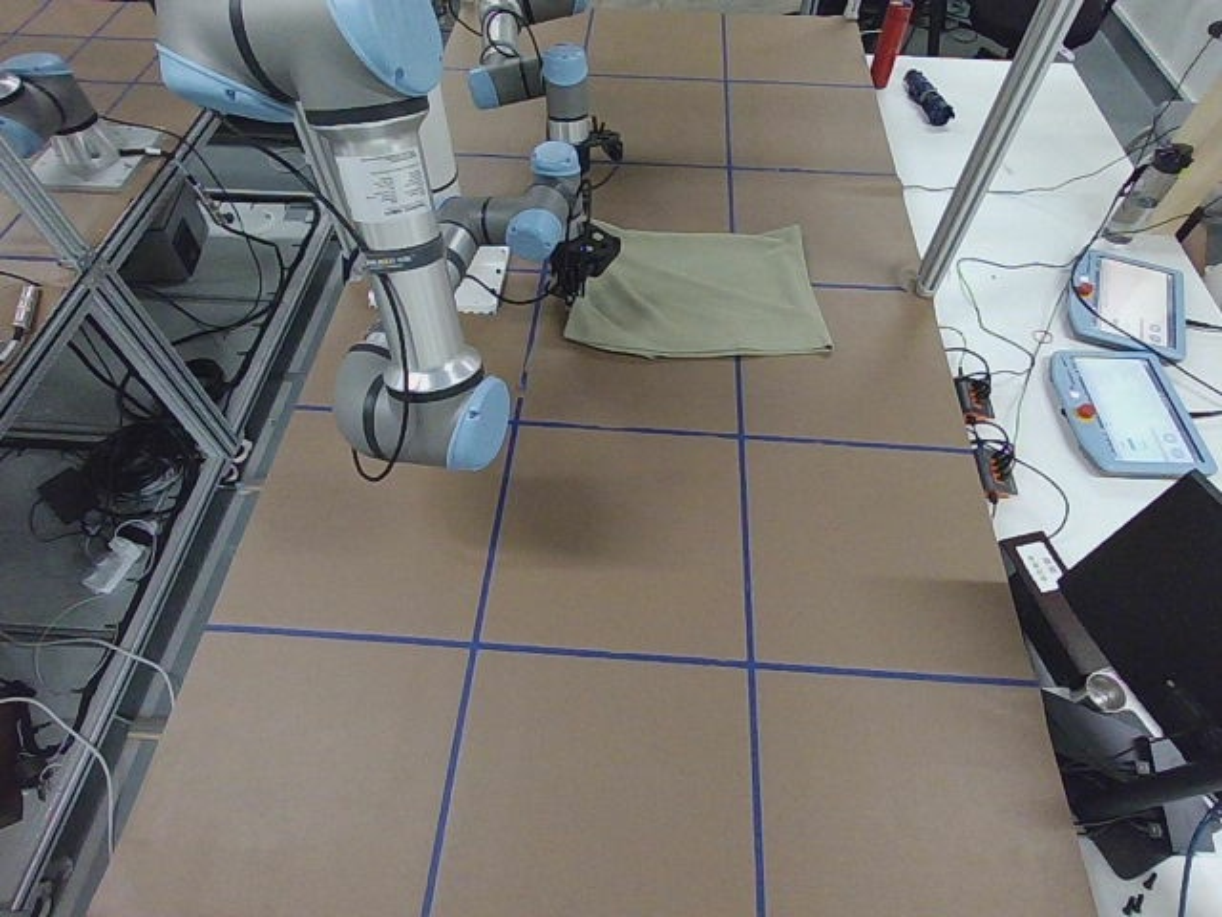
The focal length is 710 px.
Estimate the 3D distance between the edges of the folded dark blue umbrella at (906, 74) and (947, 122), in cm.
24.4
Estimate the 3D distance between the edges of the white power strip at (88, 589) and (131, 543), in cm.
16.4
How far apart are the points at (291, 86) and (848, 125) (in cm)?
154.9
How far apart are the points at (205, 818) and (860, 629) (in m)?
0.915
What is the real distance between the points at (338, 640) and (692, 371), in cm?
75.5
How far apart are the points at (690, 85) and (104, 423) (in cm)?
196.2
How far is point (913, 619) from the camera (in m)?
1.046
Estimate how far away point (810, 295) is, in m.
1.433
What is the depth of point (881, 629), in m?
1.038
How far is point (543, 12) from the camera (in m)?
1.566
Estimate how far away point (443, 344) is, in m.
0.785
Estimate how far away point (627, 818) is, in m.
0.894
